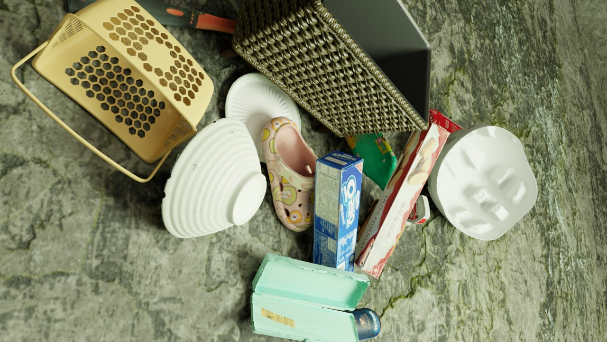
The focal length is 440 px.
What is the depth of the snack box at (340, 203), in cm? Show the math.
Edges: (340, 151), (332, 267)
Actual span ≈ 18.9 cm
Span in pixels = sqrt((340 - 332)^2 + (267 - 151)^2) = 116 px
Distance from the camera = focal length * actual span / span in pixels = 440 * 18.9 / 116 = 71.7 cm
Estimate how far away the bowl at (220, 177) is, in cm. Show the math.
Edges: (217, 120), (216, 232)
Actual span ≈ 14.9 cm
Span in pixels = sqrt((217 - 216)^2 + (232 - 120)^2) = 112 px
Distance from the camera = focal length * actual span / span in pixels = 440 * 14.9 / 112 = 58.5 cm
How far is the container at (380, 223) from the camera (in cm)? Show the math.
Edges: (401, 192), (365, 263)
Actual span ≈ 15.6 cm
Span in pixels = sqrt((401 - 365)^2 + (263 - 192)^2) = 80 px
Distance from the camera = focal length * actual span / span in pixels = 440 * 15.6 / 80 = 85.8 cm
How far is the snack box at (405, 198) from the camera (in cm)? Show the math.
Edges: (438, 125), (362, 270)
Actual span ≈ 28.3 cm
Span in pixels = sqrt((438 - 362)^2 + (270 - 125)^2) = 164 px
Distance from the camera = focal length * actual span / span in pixels = 440 * 28.3 / 164 = 75.9 cm
